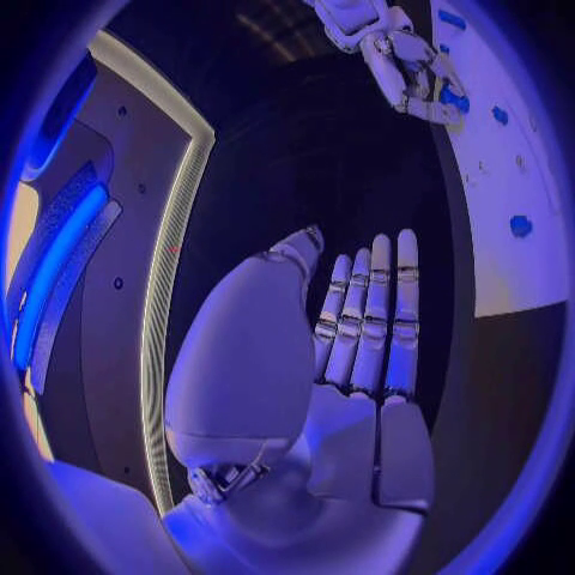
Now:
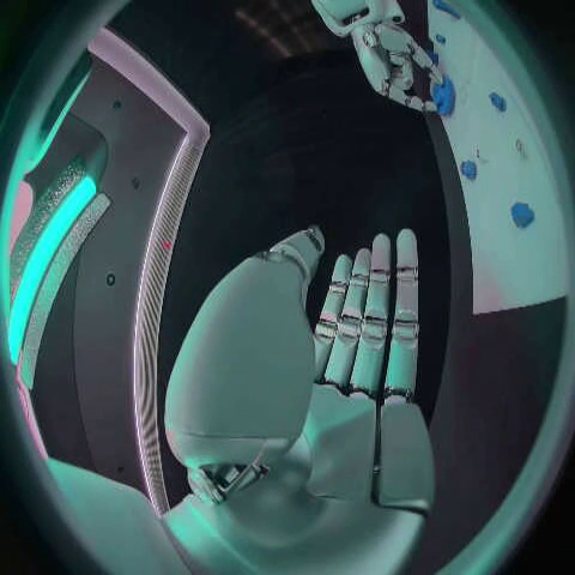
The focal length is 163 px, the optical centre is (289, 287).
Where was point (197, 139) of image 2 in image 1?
[202, 144]
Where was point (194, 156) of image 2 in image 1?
[200, 160]
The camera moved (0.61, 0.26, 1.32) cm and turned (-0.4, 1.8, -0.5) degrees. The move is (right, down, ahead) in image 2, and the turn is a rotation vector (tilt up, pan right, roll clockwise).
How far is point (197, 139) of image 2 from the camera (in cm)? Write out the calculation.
Match in image 1: (202, 144)
Lens distortion: too large to triangulate
Depth ~ 125.9 cm
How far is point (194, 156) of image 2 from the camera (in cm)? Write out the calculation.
Match in image 1: (200, 160)
Lens distortion: too large to triangulate
Depth ~ 124.8 cm
